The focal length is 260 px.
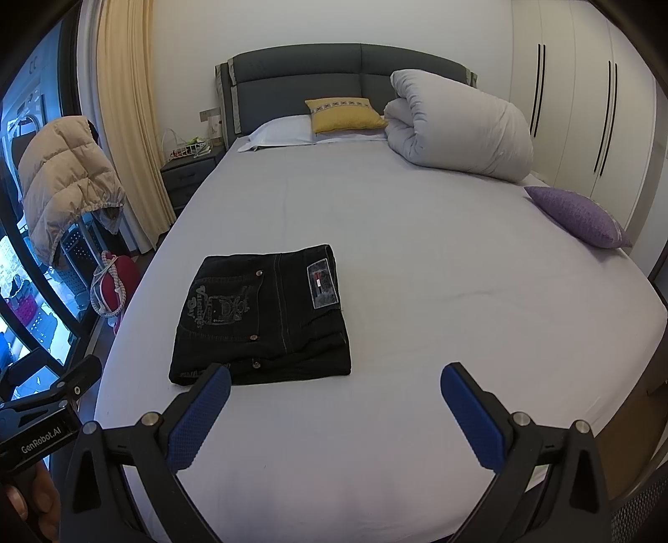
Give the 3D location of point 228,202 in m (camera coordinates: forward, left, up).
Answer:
(0.708, 0.319, 0.260)

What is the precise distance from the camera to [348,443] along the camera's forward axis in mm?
243

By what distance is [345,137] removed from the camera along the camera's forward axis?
4.151 feet

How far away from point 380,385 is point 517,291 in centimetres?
33.2

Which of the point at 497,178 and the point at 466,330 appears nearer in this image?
the point at 466,330

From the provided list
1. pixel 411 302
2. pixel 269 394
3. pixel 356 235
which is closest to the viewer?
pixel 269 394

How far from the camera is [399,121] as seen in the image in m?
1.020

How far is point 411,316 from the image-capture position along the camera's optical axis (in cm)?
37.1

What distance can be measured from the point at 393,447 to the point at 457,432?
0.260ft

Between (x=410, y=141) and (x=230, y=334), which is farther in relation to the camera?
(x=410, y=141)

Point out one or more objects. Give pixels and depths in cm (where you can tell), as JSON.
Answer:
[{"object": "rolled white duvet", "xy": [459, 130], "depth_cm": 78.8}, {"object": "purple cushion", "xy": [580, 215]}, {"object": "white pillow", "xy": [280, 132], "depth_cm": 128.5}, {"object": "yellow cushion", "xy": [342, 115], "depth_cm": 125.8}]

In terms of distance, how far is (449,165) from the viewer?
0.890 meters

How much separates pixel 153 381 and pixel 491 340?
0.515 meters

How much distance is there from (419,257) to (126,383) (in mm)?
575

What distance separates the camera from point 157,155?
1346mm

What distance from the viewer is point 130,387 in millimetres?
282

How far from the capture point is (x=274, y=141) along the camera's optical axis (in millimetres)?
1244

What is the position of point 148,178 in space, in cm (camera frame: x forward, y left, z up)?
(126.5, 123.9, 73.1)
